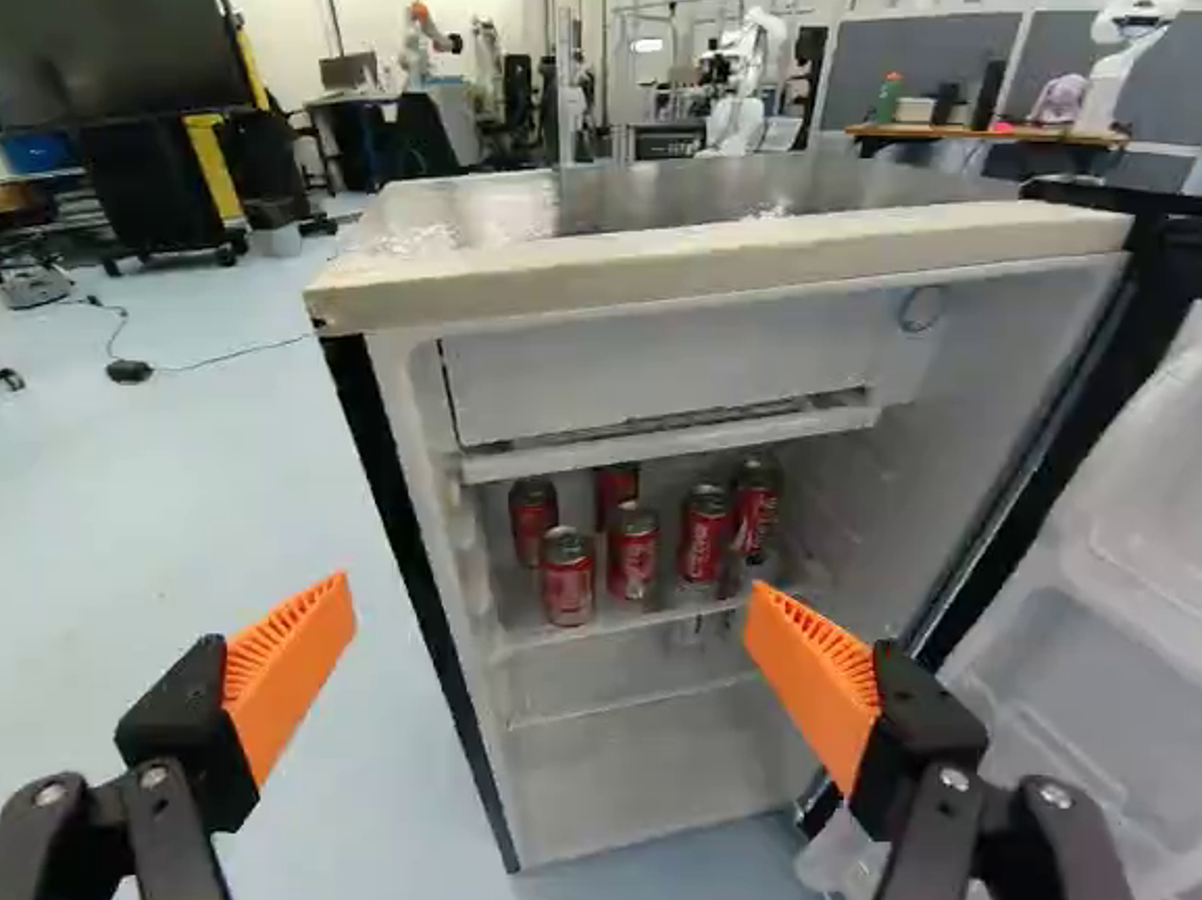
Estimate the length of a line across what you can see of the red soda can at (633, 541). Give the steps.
Real size ~ 11.4 cm
Endpoints: (631, 599), (635, 501)
Apparent size = sqrt((635 - 631)**2 + (599 - 501)**2) = 98 px
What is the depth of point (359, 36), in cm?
478.8
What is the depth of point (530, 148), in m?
6.33
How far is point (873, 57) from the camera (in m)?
2.35
